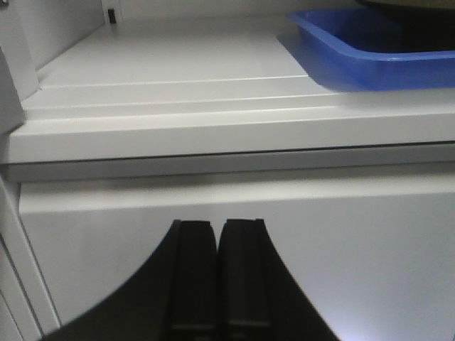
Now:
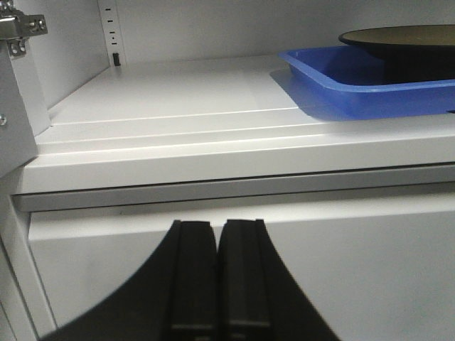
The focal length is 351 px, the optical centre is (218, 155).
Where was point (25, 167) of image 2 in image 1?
[12, 134]
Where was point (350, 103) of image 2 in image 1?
[367, 72]
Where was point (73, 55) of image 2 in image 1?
[64, 11]
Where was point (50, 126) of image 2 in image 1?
[39, 89]
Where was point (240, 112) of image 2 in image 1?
[245, 79]
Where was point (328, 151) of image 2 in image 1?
[340, 125]
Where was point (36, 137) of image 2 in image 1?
[23, 101]
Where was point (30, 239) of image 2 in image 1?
[21, 211]
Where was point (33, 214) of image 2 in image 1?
[22, 185]
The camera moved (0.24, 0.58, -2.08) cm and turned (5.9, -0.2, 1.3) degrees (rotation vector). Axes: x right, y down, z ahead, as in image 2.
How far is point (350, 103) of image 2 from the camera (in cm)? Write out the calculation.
Same point in image 1: (367, 72)
Lens distortion: small
With the camera's turn undone = (367, 72) rotated by (-5.9, 0.2, -1.3) degrees = (364, 106)
Disparity in x = 364 - 350 = 14 px
Pixels from centre = 364 - 218 = 146 px
Depth = (focal length * move right - pixels from centre * move ahead) / disparity = (351 * 0.24 - 146 * (-2.08)) / 14 = (84.24 - (-303.68)) / 14 = 387.92 / 14 = 27.7 cm
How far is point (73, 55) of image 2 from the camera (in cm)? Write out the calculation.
Same point in image 1: (64, 11)
Lens distortion: small
With the camera's turn undone = (64, 11) rotated by (-5.9, 0.2, -1.3) degrees = (68, 55)
Disparity in x = 68 - 73 = -5 px, too small to triangulate
Depth ~ 47.6 cm
